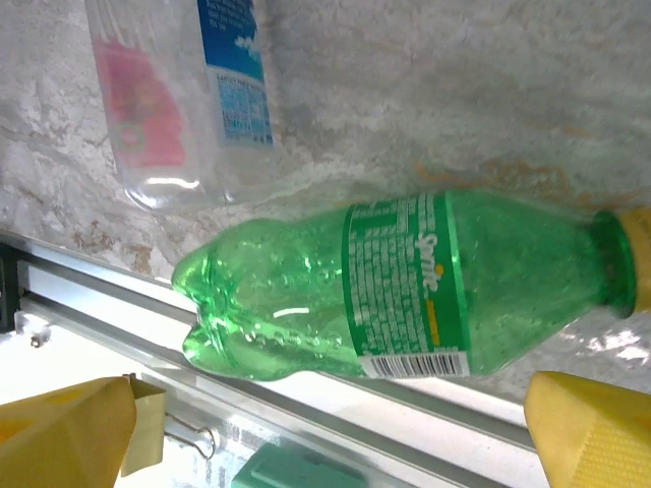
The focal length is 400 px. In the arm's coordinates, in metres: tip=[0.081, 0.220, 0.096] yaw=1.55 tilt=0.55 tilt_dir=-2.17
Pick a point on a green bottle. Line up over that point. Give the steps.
Green bottle: pixel (446, 284)
Going straight down, the gripper lands at: (371, 352)
Offset right in the picture ≈ 0.020 m
Offset up in the picture ≈ 0.021 m
Picture right, in the arm's axes = (cos(yaw), sin(yaw)) = (cos(1.55), sin(1.55)) = (0.021, 1.000)
Picture up, in the arm's axes = (-sin(yaw), cos(yaw)) = (-1.000, 0.021)
Move = offset right * picture right + offset up * picture up = 0.020 * (0.021, 1.000) + 0.021 * (-1.000, 0.021) = (-0.021, 0.020) m
New position = tip + move = (0.081, 0.220) + (-0.021, 0.020) = (0.060, 0.240) m
Distance to move = sqrt((-0.021)^2 + 0.020^2) = 0.029 m
Lined up before moving (within 0.02 m)? 0.029 >= 0.02, so no
